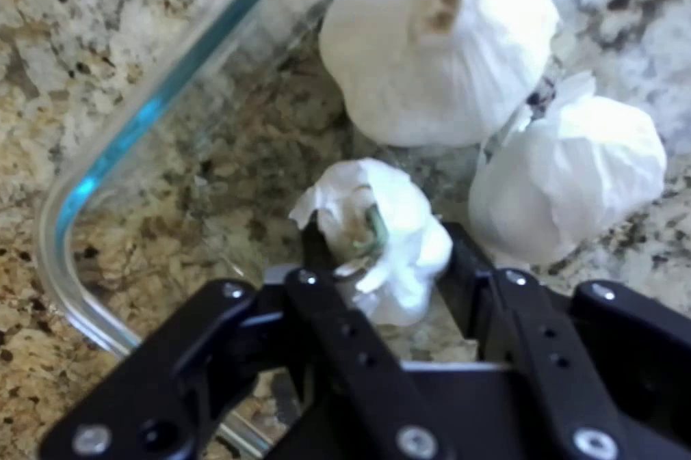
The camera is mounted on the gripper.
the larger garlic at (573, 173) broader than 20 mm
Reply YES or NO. YES
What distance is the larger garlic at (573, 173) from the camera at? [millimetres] The larger garlic at (573, 173) sits about 135 mm away.
